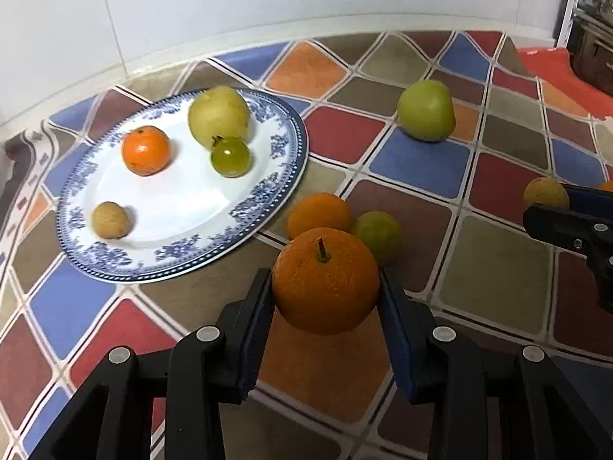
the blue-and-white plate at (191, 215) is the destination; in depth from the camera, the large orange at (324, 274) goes farther
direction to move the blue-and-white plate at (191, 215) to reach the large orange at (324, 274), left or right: right
